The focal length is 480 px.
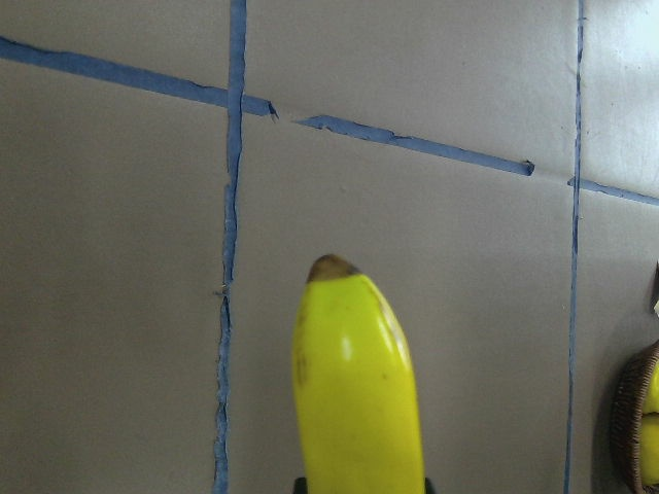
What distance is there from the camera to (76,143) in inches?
8.82

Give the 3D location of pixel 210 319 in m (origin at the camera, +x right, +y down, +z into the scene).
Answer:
(-0.066, 0.039, 0.265)

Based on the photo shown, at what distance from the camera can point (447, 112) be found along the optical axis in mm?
381

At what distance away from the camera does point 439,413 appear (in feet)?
1.247

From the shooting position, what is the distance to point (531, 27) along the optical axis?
0.452m

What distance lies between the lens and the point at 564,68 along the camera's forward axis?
1.604 ft

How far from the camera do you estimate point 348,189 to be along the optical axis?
1.055 feet

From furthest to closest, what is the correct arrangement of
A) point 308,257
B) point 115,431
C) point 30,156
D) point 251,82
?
point 308,257 → point 251,82 → point 115,431 → point 30,156

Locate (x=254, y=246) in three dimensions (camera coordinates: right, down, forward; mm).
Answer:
(-44, -2, 281)

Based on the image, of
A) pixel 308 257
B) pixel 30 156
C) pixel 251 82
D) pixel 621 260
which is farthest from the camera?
pixel 621 260

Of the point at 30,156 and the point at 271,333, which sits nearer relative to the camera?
the point at 30,156

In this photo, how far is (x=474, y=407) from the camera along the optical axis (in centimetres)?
40.7

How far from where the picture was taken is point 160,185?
0.247 meters

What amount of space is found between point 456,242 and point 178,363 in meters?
0.238

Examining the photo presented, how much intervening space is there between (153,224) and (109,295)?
0.041 m

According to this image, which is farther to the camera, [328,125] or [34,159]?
[328,125]

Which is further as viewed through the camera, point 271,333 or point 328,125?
point 328,125

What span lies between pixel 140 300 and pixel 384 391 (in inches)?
6.04

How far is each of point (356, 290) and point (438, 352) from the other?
25.1 centimetres

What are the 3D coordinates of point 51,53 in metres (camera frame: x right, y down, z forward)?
(-0.127, -0.090, 0.217)

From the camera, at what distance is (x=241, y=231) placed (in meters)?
0.275

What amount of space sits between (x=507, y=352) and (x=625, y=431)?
0.212 meters

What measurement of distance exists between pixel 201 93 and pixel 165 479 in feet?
0.677
